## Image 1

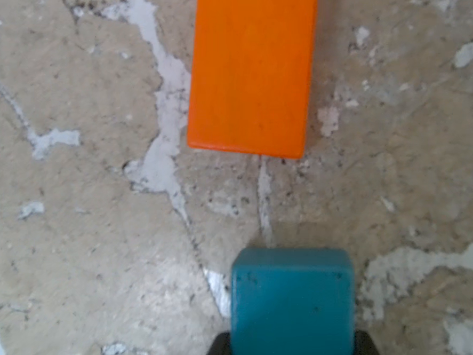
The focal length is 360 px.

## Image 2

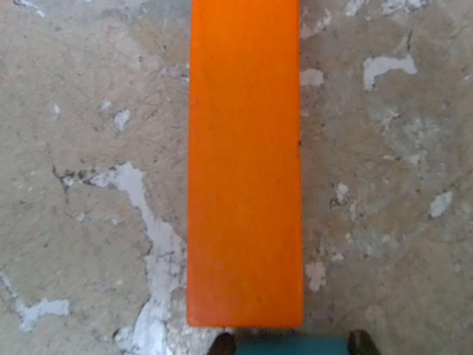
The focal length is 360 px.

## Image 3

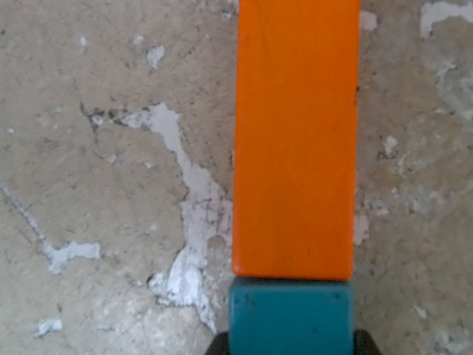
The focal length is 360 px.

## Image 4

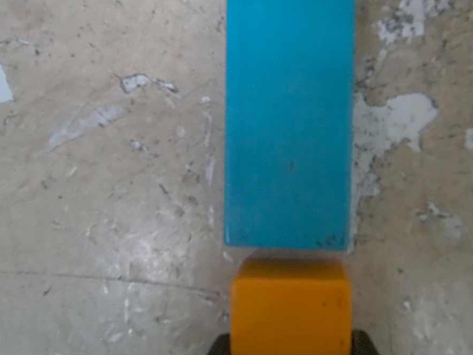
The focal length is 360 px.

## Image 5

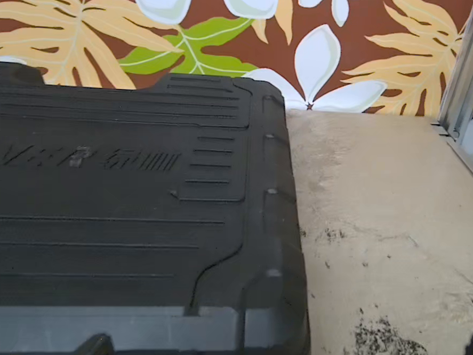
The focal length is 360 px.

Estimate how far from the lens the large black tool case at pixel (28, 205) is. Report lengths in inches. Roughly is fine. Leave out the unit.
8
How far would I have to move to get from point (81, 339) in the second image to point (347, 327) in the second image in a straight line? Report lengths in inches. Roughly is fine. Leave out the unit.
3
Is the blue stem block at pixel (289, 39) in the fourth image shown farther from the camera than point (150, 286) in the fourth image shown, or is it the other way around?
point (150, 286) in the fourth image shown
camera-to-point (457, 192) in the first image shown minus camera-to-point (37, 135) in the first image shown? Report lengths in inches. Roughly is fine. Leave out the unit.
-1
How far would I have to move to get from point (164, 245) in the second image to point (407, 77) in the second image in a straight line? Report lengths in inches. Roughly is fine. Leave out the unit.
3
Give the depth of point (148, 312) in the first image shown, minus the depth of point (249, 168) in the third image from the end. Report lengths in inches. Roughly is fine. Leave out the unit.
1
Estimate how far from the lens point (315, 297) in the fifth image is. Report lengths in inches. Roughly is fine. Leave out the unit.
10
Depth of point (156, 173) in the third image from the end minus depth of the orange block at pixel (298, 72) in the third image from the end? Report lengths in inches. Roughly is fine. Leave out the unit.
1
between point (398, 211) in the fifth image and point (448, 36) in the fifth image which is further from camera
point (448, 36) in the fifth image
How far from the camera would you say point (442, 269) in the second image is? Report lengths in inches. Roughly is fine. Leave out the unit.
4
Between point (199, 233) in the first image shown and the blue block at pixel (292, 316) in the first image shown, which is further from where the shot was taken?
point (199, 233) in the first image shown
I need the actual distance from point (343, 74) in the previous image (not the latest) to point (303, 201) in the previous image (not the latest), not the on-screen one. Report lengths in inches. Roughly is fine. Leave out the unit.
1
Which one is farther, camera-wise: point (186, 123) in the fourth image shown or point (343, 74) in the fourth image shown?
point (186, 123) in the fourth image shown
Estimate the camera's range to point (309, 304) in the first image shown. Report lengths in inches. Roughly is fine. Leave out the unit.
3
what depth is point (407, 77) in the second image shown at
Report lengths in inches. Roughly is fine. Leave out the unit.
4
